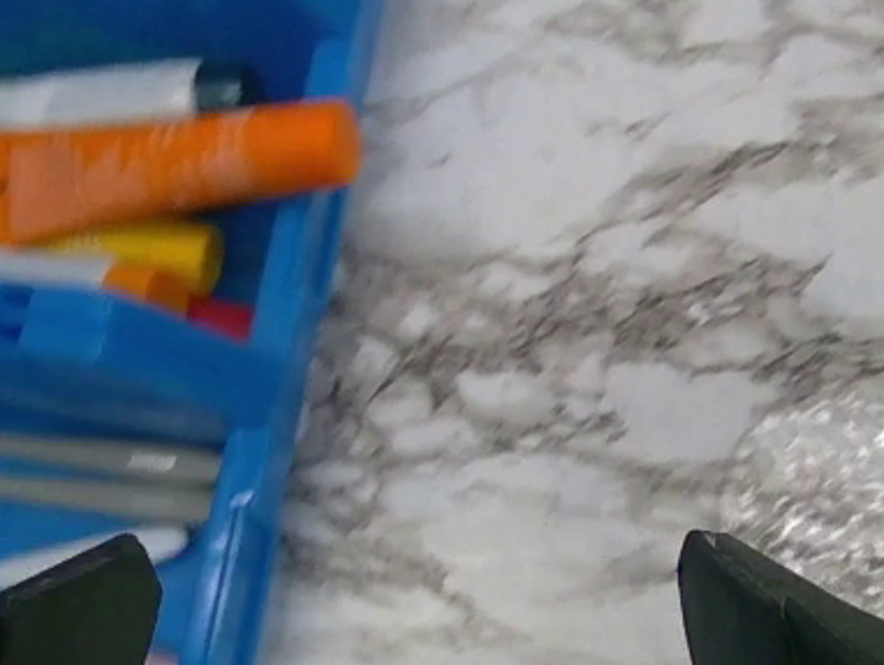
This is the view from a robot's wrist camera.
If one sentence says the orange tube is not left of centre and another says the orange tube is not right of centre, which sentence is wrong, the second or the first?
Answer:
the first
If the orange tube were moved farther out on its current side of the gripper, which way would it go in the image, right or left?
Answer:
left
